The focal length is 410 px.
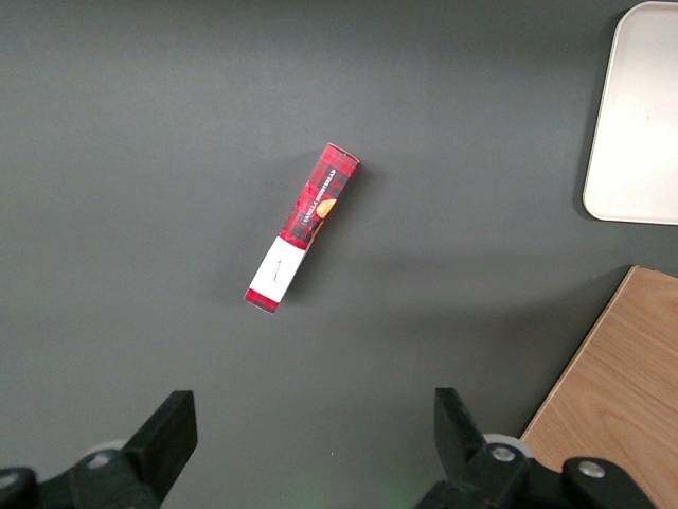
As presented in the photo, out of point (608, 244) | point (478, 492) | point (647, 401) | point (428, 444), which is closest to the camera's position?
point (478, 492)

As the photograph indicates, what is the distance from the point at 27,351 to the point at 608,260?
0.842 meters

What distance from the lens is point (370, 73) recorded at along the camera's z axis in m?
0.506

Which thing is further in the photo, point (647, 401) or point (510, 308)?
point (510, 308)

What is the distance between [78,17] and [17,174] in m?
0.215

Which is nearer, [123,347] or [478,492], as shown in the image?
[478,492]

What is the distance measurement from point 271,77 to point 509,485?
1.691 feet

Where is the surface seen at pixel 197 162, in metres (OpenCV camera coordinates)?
(-0.188, -0.126, 0.533)

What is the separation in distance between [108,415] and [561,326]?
0.694 metres

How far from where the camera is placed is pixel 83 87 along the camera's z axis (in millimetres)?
509

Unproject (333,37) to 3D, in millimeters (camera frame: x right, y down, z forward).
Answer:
(-11, -269, 495)

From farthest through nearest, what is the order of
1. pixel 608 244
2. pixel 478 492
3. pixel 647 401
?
pixel 608 244
pixel 647 401
pixel 478 492

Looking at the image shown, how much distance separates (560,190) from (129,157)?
1.867ft

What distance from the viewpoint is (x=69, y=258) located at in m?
0.563

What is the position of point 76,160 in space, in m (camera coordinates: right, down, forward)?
(-0.346, -0.129, 0.532)

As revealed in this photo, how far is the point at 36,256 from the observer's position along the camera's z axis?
1.842 ft

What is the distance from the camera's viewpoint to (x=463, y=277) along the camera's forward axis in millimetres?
574

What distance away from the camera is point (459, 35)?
19.46 inches

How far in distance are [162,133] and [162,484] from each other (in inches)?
19.62

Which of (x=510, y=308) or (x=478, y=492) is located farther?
(x=510, y=308)

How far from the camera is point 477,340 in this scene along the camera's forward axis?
59.9 cm

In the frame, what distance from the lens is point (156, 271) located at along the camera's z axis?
1.866 feet

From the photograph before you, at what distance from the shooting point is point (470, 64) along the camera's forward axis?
503 mm
